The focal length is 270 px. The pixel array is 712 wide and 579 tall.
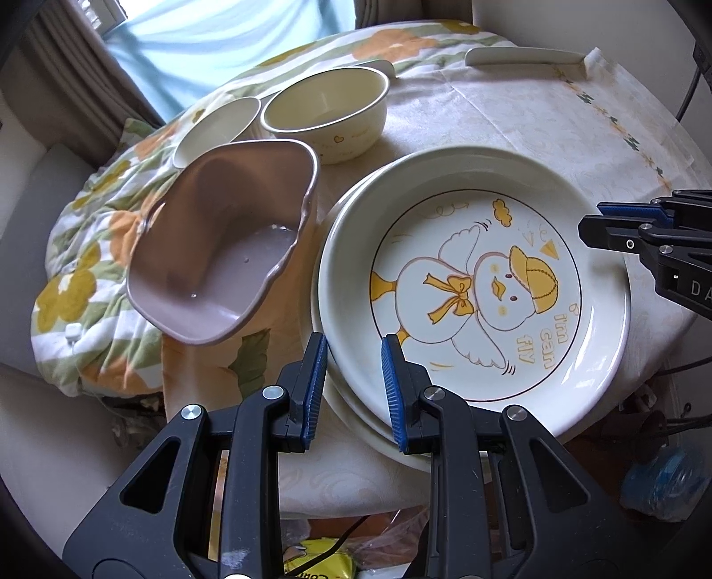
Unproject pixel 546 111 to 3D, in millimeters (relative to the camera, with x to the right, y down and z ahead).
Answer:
(249, -214, 244)

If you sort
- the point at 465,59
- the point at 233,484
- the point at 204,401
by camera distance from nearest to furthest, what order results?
1. the point at 233,484
2. the point at 204,401
3. the point at 465,59

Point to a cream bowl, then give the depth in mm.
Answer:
[325, 112], 251 mm

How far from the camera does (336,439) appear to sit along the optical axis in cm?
15.0

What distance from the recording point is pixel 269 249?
0.717 ft

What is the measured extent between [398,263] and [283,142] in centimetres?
11.9

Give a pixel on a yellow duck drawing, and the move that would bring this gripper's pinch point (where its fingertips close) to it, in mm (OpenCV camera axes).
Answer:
(490, 285), offset (82, -28, 21)

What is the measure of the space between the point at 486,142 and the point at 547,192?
116mm

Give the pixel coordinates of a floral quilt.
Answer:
[89, 276]

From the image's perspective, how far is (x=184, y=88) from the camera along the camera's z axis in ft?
2.88

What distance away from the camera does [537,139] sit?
8.91 inches

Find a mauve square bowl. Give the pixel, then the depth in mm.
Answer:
(223, 250), 230 mm

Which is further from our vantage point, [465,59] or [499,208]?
[465,59]

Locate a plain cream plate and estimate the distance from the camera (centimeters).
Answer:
(356,421), 11.3 centimeters

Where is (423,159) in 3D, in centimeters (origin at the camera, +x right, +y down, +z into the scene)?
(4.5, -7.7, 16.7)

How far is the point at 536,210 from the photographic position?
15.8 cm

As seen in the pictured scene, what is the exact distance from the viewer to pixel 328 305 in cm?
13.1

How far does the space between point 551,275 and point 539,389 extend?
0.07 meters

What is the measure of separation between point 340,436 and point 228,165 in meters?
0.23

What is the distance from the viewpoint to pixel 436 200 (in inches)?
6.81

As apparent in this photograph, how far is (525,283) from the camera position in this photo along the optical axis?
149mm

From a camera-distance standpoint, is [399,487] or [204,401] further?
[204,401]
